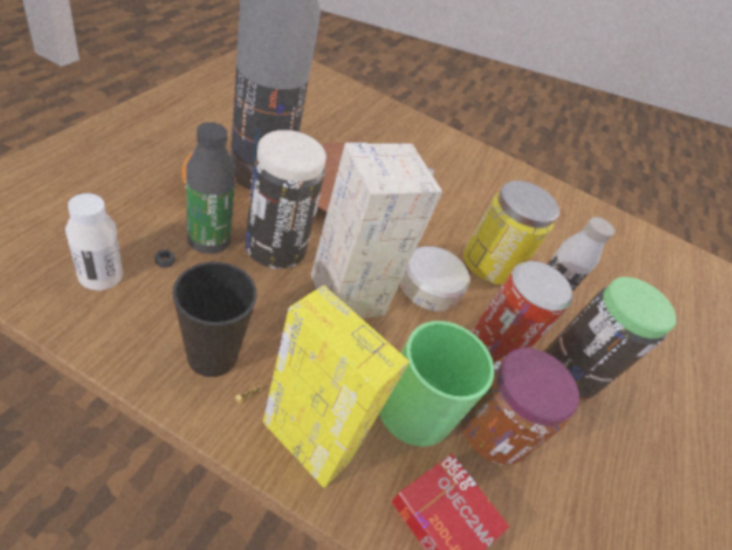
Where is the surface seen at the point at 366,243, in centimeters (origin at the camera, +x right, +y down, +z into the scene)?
(0.1, -3.0, 48.3)

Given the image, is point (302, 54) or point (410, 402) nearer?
point (410, 402)

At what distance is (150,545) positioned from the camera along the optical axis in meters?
1.057

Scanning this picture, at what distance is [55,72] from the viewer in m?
2.091

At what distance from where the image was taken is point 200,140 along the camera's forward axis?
19.45 inches

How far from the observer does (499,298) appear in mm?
542

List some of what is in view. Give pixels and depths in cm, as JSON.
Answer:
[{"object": "cup", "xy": [214, 303], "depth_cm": 48.4}, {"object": "jar", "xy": [521, 406], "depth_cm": 44.0}, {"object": "bottle", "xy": [210, 191], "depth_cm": 52.4}, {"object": "box", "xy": [450, 516], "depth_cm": 43.3}]

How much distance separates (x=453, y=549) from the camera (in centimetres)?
41.5

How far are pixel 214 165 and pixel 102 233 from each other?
128mm

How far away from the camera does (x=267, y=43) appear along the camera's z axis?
1.779 ft

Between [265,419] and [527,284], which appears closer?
[265,419]

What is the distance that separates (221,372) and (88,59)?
2303 millimetres

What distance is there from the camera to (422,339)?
49.4cm

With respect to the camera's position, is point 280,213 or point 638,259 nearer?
point 280,213

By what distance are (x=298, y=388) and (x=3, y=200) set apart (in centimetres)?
44.3

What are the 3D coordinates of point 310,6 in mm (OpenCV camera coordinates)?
(-59, -286, 537)

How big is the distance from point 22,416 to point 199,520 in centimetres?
49.6

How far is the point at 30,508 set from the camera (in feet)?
3.425
